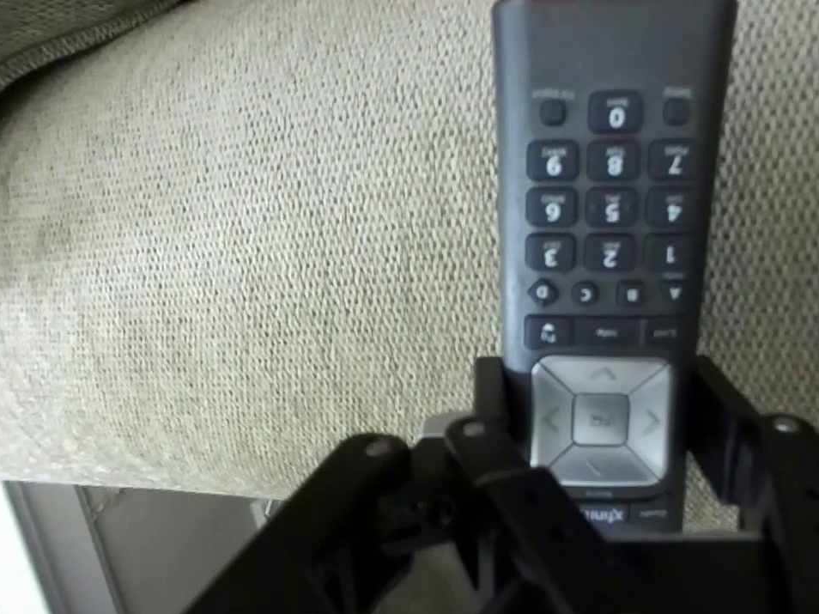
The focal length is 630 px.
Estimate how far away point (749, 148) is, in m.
0.174
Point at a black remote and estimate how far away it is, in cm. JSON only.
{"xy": [611, 65], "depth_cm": 12.6}
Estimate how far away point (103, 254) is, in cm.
26.9
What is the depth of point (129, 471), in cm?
33.0
